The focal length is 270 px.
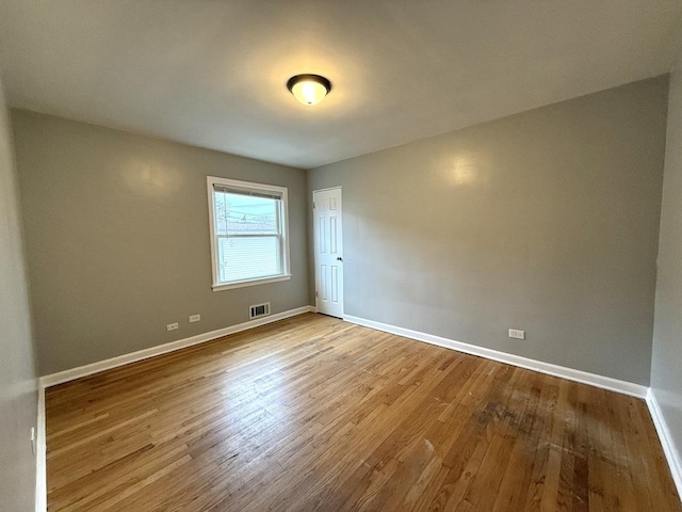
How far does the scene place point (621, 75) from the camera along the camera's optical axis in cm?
204

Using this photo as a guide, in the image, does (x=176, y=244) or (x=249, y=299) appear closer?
(x=176, y=244)

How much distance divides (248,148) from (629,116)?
3.80 meters

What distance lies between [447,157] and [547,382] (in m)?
2.48

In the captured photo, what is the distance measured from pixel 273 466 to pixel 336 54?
2.59 meters

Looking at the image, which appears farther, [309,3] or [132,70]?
[132,70]

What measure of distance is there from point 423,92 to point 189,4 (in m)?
1.69

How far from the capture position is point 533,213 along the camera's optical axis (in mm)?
2648

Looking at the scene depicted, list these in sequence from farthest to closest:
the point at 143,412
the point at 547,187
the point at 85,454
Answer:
the point at 547,187, the point at 143,412, the point at 85,454

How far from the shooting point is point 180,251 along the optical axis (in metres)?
3.41

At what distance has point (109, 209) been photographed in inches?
113

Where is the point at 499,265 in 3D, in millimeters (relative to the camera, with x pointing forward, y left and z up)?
(2887, -1670, -96)

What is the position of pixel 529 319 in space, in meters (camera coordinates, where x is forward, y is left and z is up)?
(2.73, -1.88, -0.63)

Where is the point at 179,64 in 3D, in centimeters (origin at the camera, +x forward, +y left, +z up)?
(183, 108, 128)

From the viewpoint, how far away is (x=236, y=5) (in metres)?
1.39

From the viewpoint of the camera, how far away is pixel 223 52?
5.67ft

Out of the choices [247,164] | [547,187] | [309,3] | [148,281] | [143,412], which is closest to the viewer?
[309,3]

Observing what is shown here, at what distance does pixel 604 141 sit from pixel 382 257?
248 cm

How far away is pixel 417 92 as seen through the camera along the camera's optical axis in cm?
225

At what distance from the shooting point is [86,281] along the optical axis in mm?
2768

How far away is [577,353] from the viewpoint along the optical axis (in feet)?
8.18

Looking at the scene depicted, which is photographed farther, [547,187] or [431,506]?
[547,187]

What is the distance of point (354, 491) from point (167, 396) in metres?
1.81
